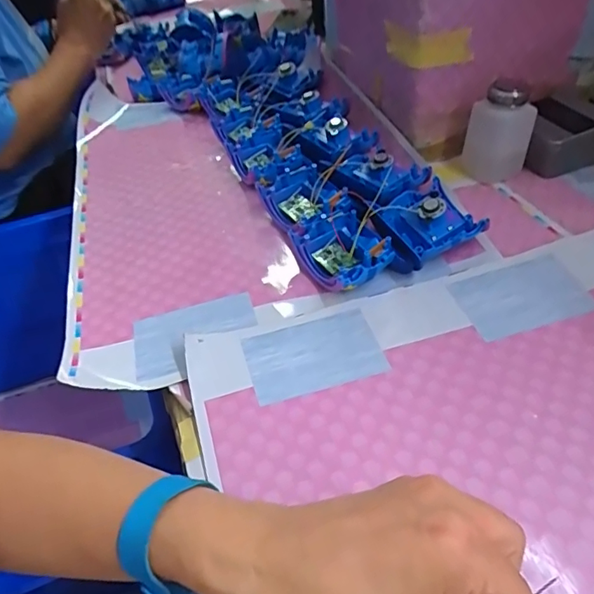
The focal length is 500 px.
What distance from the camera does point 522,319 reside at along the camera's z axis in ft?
1.43

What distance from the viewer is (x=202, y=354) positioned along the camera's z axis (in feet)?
1.37

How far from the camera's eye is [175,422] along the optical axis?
396 mm

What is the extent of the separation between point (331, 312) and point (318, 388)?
8.3 centimetres

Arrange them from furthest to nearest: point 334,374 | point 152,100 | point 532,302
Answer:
1. point 152,100
2. point 532,302
3. point 334,374

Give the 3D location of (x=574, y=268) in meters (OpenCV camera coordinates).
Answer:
(0.253, -0.026, 0.465)

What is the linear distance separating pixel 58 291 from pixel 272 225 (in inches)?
18.12

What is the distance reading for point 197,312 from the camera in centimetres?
46.2

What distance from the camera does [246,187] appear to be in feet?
1.96

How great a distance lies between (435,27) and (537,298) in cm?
29.8

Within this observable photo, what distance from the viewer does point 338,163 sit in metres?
0.55

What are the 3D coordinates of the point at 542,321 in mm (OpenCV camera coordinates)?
(209, 21, 433)

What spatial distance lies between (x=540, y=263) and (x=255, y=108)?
419 millimetres

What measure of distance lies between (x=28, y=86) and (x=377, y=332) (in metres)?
0.72

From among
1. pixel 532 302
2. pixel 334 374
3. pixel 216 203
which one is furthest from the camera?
pixel 216 203

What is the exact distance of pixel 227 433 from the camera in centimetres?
37.1

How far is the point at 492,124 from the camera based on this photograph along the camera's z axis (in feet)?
1.81

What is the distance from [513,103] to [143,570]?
537 millimetres

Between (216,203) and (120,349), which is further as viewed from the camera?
(216,203)

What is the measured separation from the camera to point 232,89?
2.479 feet

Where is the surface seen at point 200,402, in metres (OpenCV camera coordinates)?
(-0.075, 0.082, 0.391)

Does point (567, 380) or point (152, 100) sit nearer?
point (567, 380)

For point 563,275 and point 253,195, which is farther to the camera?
point 253,195
